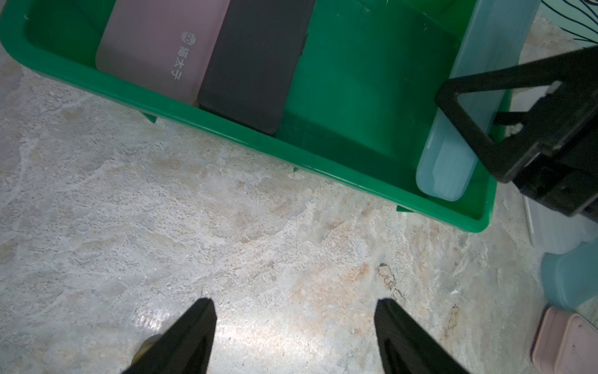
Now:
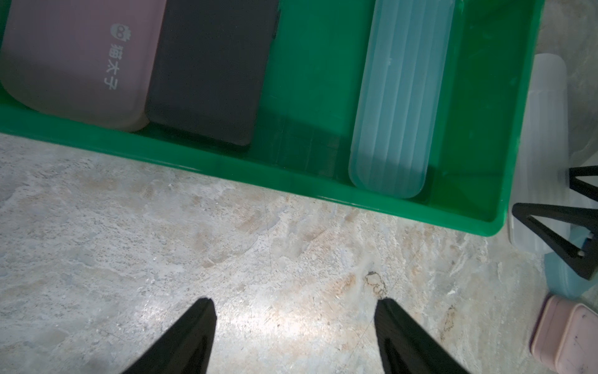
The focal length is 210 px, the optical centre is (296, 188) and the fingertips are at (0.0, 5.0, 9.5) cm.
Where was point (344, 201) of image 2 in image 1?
[353, 183]
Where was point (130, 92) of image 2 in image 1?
[189, 83]
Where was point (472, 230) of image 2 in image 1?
[461, 224]
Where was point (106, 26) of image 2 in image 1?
[178, 32]
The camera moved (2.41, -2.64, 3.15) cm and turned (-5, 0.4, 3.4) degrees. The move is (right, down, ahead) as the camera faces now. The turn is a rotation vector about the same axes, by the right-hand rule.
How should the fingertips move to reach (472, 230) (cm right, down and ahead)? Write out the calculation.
Match in image 1: (461, 224)
Lens distortion: small
With the camera's turn undone = (461, 224) rotated by (5, -0.4, -3.4) degrees = (458, 196)
Disparity in y = 196 - 230 = -34 px
Pixels from centre = 196 - 188 = 8 px
Depth = (focal length * move down - pixels from centre * move ahead) / disparity = (210 * (-2.64) - 8 * 3.15) / (-34) = (-554.4 - 25.2) / (-34) = -579.6 / (-34) = 17.0 cm
Right of the camera ~ 14.4 cm
Down from the camera ~ 3.2 cm
From the fingertips = (right, down, depth) - fingertips = (14.4, 3.2, 17.0) - (0.0, 5.0, 9.5) = (14.4, -1.8, 7.5) cm
Is that point where the fingertips would close? no
